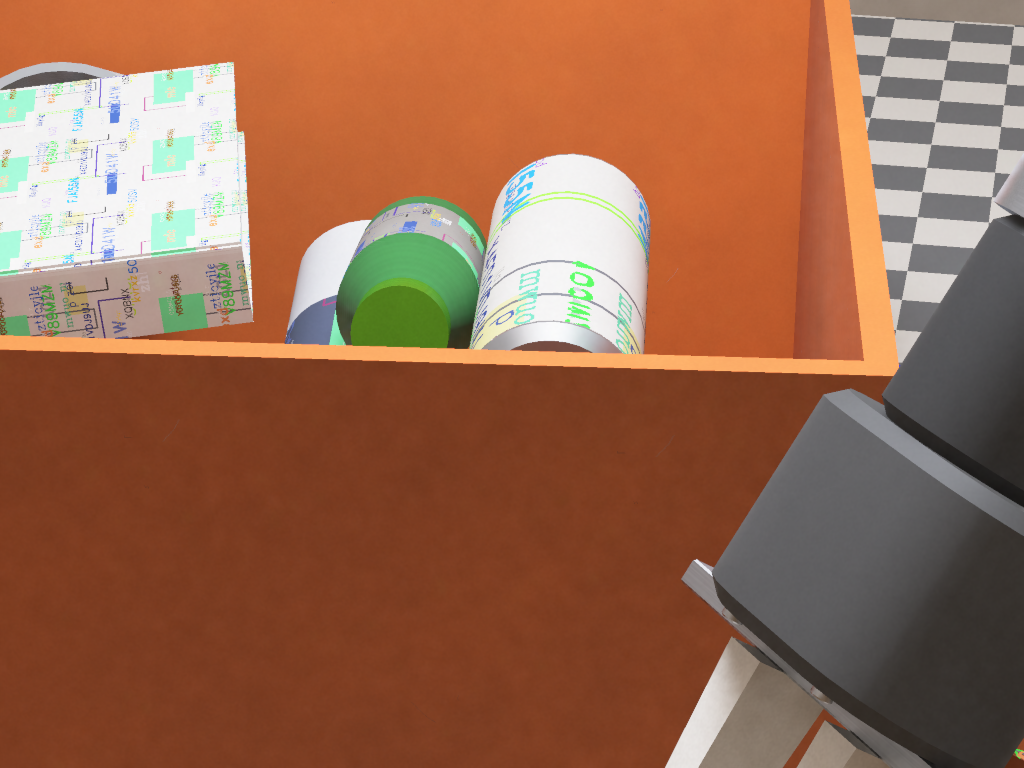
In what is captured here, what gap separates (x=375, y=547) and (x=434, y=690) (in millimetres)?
43

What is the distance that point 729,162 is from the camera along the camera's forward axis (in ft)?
3.592

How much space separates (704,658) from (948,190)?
71.6 centimetres

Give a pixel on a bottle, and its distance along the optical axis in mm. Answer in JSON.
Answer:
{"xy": [413, 278], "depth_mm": 905}

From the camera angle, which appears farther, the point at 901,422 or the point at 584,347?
the point at 584,347

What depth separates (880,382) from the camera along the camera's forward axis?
0.700 meters

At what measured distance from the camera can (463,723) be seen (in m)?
0.747

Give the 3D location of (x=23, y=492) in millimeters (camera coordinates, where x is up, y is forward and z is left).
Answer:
(-27, 727, 121)

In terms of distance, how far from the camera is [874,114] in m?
1.510

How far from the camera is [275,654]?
0.742 m

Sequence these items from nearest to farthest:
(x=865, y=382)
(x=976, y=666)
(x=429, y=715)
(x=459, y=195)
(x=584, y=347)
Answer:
1. (x=976, y=666)
2. (x=865, y=382)
3. (x=429, y=715)
4. (x=584, y=347)
5. (x=459, y=195)

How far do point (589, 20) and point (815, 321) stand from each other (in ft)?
0.586

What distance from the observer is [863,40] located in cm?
161.8

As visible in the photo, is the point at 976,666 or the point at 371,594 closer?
the point at 976,666

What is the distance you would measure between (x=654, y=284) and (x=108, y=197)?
297 millimetres

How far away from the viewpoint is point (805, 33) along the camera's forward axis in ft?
3.516

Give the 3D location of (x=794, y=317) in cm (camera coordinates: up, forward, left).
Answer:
(2.5, 112.0, -10.8)

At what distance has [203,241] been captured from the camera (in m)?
0.848
